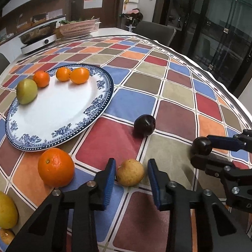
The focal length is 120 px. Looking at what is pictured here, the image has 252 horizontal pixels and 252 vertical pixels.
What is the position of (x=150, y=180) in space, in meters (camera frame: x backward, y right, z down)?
(-0.098, 0.022, 0.048)

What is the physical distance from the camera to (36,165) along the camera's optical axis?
0.112 meters

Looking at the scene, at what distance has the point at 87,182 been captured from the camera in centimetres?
7.8

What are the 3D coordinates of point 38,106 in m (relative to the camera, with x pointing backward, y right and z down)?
(-0.167, -0.154, -0.037)

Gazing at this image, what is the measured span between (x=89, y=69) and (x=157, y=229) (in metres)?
0.288

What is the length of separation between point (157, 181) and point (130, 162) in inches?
1.28

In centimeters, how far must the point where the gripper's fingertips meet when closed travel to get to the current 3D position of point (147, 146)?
2.9

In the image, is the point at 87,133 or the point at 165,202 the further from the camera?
the point at 87,133

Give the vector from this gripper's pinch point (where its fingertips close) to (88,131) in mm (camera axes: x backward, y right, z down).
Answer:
(-20, -54, -35)

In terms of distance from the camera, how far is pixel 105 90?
0.181 meters

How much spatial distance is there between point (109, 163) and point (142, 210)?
6.0cm

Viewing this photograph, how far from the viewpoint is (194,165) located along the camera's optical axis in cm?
11.6

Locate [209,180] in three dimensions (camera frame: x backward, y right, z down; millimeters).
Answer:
(-115, 108, 70)

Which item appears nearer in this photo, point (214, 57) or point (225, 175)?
point (225, 175)

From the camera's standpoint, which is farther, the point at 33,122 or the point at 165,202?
the point at 33,122

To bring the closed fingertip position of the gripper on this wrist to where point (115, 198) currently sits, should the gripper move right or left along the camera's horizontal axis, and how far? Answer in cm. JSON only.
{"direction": "left", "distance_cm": 1.8}

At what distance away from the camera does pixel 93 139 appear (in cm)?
14.2

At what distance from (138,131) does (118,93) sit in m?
0.089

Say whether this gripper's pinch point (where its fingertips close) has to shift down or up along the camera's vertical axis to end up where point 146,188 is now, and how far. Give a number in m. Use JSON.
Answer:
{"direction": "down", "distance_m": 0.024}

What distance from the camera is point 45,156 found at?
0.090m

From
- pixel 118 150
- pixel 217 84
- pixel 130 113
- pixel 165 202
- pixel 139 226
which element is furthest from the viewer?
pixel 217 84

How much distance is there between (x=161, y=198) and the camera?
66 mm

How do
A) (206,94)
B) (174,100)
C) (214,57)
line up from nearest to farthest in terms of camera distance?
(174,100) < (206,94) < (214,57)

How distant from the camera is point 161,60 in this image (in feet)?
1.064

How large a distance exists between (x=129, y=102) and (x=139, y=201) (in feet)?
0.462

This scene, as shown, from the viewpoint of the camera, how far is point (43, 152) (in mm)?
122

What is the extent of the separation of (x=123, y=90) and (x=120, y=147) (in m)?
0.108
